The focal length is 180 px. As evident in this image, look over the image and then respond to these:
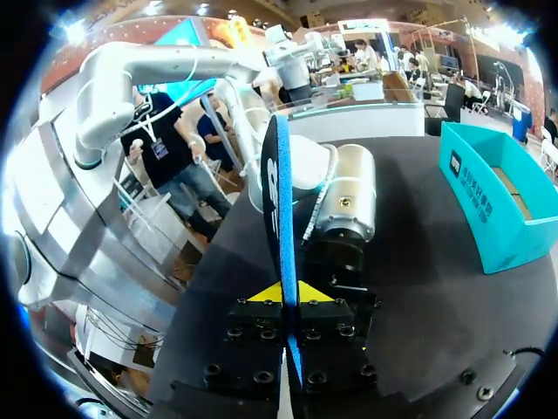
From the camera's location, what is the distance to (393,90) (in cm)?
84.8

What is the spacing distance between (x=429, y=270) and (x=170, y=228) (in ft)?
4.136

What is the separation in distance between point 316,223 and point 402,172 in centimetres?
33.8

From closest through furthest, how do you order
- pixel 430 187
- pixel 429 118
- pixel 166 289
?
pixel 430 187, pixel 166 289, pixel 429 118

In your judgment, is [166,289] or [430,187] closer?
[430,187]

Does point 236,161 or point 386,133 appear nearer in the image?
point 386,133

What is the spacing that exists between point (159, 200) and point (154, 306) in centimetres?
72.0

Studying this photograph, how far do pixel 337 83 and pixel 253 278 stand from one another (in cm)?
270.5

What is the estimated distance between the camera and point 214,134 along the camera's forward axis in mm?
1866

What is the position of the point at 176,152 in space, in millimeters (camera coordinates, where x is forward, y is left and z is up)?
(1022, 784, 424)

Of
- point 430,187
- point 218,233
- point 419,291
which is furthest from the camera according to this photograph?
point 218,233

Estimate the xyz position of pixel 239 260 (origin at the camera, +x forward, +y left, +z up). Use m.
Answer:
(0.395, 0.118, -0.104)

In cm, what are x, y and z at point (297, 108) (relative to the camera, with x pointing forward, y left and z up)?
(121.9, -4.6, 79.7)

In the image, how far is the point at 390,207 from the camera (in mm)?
371

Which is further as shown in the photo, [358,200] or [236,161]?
[236,161]

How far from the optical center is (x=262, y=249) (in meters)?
0.398

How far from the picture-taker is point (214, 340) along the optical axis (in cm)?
26.5

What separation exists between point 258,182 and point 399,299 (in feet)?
1.071

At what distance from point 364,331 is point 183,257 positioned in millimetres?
1301

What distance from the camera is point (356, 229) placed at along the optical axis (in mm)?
251

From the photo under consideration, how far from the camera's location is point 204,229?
1.399 meters

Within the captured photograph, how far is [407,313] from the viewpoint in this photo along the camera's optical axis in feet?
0.689

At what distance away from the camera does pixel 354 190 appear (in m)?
0.272
